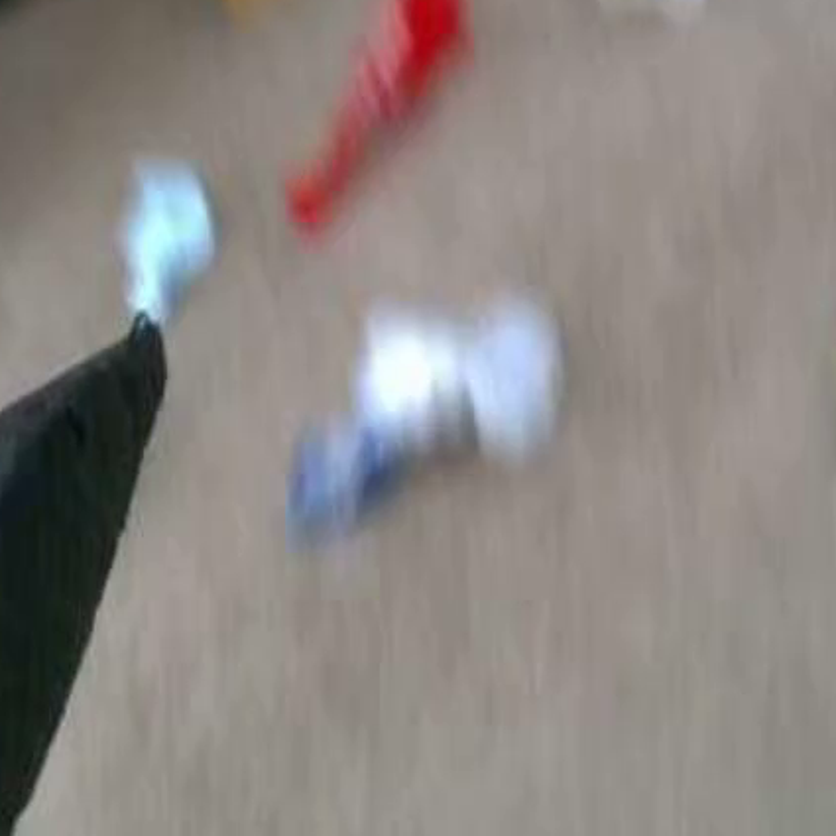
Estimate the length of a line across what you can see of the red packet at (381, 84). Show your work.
True span ~ 5.8 cm
Edge pixels: (354, 70), (419, 103)
Span in the image = sqrt((419 - 354)**2 + (103 - 70)**2) = 73 px
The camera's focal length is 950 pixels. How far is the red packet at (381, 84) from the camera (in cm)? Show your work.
Depth = focal length * true span / span in the image = 950 * 5.8 / 73 = 75.5 cm
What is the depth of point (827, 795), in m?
0.40
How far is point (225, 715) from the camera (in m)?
0.54
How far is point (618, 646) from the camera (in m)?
0.47
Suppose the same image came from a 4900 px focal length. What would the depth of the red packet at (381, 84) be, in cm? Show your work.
Depth = focal length * true span / span in the image = 4900 * 5.8 / 73 = 389.3 cm
